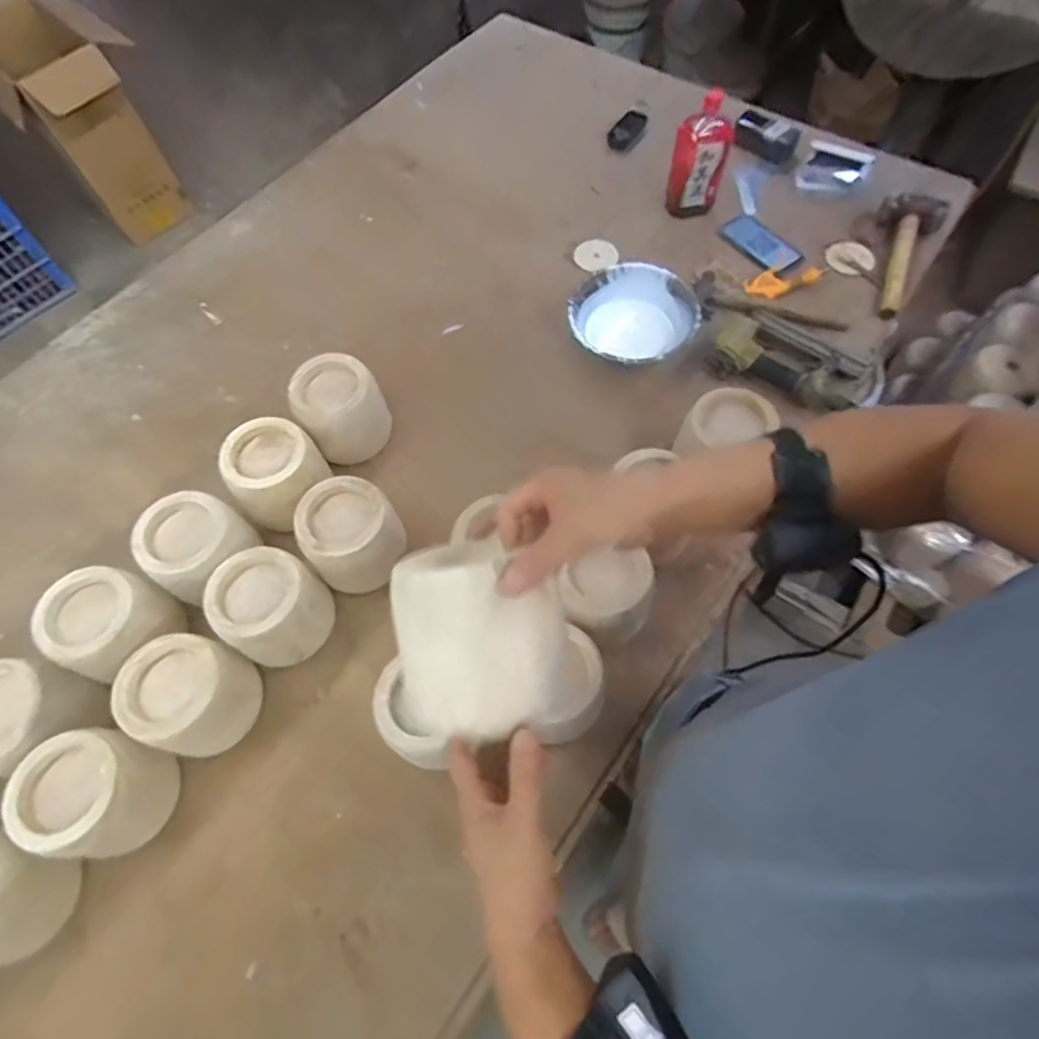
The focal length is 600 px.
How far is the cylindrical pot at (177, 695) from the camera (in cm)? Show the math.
Opposite edges: (110, 697), (263, 697)
Real span ~ 19.4 cm
Apparent span = 263 - 110 = 153 px
Distance from the camera = focal length * real span / apparent span = 600 * 19.4 / 153 = 76.1 cm
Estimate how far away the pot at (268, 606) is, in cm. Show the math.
Opposite edges: (223, 562), (314, 654)
Real span ~ 17.6 cm
Apparent span = sqrt((314 - 223)**2 + (654 - 562)**2) = 129 px
Distance from the camera = focal length * real span / apparent span = 600 * 17.6 / 129 = 81.9 cm
